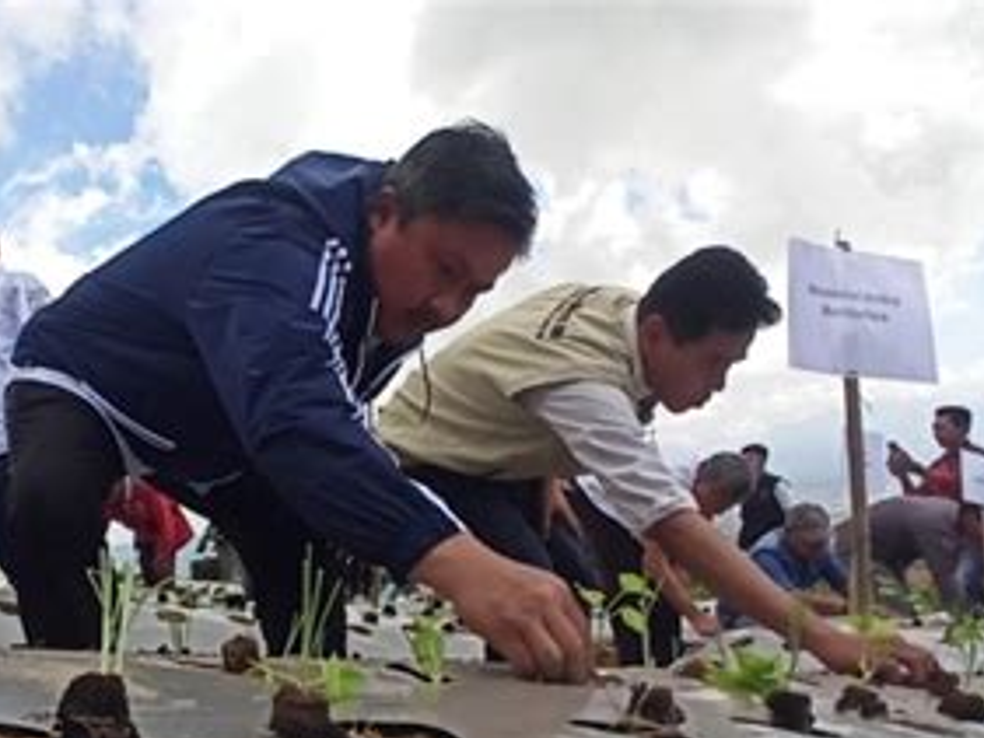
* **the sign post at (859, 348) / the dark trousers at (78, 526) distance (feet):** 8
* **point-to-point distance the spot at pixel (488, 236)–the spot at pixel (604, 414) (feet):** 2
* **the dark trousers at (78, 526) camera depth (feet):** 11
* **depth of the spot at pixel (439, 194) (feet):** 10
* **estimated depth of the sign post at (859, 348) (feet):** 16
